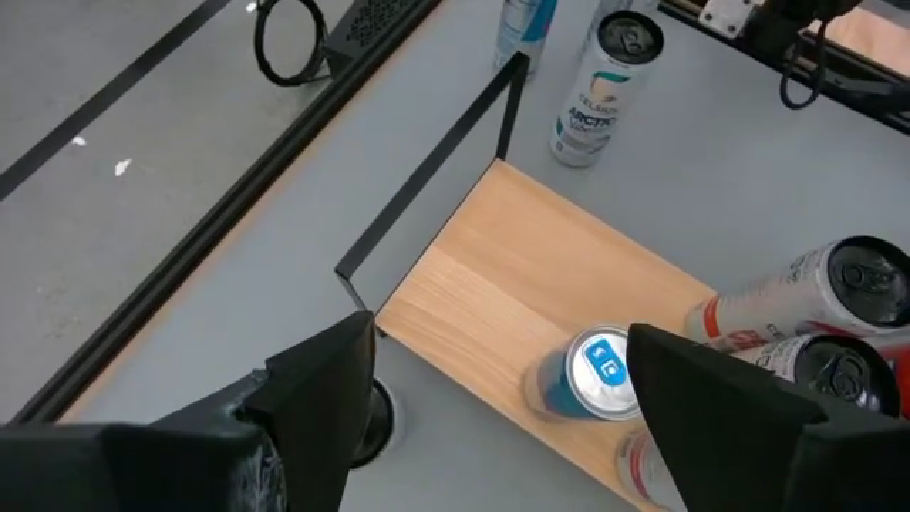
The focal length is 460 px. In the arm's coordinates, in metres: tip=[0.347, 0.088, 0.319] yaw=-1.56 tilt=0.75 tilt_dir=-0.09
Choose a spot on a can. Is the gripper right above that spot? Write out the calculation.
Can: pixel (623, 50)
Where the gripper would land: (439, 422)
Error right in the image ≈ 0.134 m
Error up in the image ≈ 0.266 m
Image right, in the arm's axes = (cos(yaw), sin(yaw)) = (cos(-1.56), sin(-1.56)) = (0.011, -1.000)
Image up, in the arm's axes = (-sin(yaw), cos(yaw)) = (1.000, 0.011)
Move = error right × image right + error up × image up = 0.134 × (0.011, -1.000) + 0.266 × (1.000, 0.011) = (0.267, -0.131) m
Goal = tip + move = (0.347, 0.088) + (0.267, -0.131) = (0.614, -0.043) m
Distance to move = √(0.267² + (-0.131)²) = 0.297 m
Lined up (within 0.02 m)? 0.297 ≥ 0.02, so no
